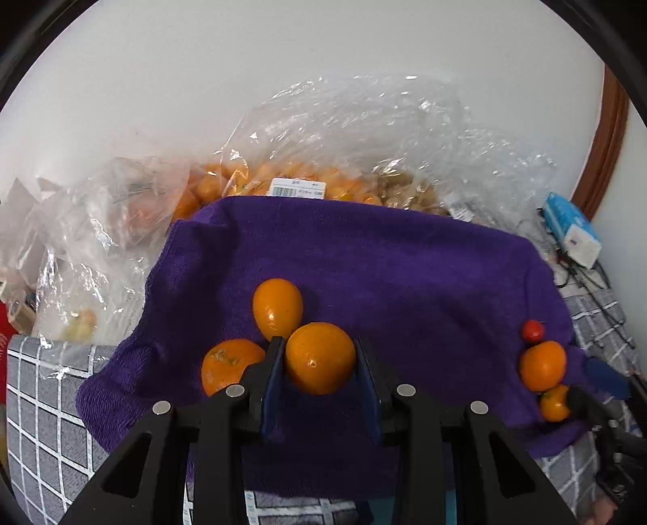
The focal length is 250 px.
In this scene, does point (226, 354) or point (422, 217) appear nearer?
point (226, 354)

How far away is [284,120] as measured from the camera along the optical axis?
0.734 feet

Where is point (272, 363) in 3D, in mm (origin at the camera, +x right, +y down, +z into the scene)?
(-20, 35, 99)

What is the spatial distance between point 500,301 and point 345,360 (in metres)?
0.175

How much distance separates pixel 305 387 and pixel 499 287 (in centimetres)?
20.5

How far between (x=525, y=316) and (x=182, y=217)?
34.1 centimetres

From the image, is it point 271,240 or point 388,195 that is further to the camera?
point 388,195

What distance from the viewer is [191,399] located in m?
0.121

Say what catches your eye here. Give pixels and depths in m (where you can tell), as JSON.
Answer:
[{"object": "small red fruit", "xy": [533, 330]}, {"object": "labelled orange", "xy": [228, 363], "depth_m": 0.115}, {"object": "grid-patterned desk", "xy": [44, 396]}, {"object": "purple towel", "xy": [404, 275], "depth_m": 0.199}, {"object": "oval orange", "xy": [277, 307], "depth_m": 0.144}]

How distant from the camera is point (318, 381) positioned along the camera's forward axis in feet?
0.327

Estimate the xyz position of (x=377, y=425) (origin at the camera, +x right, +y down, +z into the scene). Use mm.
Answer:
(19, 47, 69)

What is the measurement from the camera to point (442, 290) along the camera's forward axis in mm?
190

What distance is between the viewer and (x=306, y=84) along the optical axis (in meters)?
0.195

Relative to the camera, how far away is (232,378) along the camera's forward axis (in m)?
0.111

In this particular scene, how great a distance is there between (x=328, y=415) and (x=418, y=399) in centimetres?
7.2

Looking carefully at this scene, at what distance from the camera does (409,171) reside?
0.809 ft

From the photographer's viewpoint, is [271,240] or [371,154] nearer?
[271,240]

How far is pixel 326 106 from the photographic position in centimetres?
21.9
